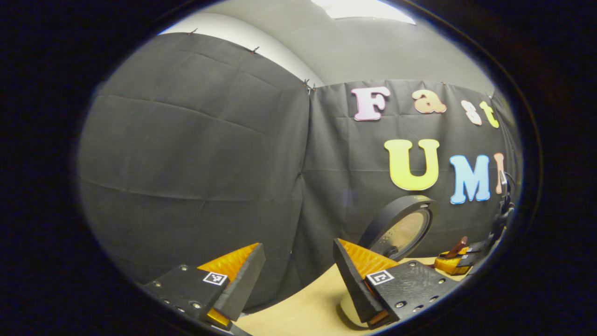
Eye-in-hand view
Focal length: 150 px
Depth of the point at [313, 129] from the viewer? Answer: 43 inches
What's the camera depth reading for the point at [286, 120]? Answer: 38 inches
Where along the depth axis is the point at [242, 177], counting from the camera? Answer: 27 inches
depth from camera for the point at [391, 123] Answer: 31 inches
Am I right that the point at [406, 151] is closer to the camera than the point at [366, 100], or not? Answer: Yes
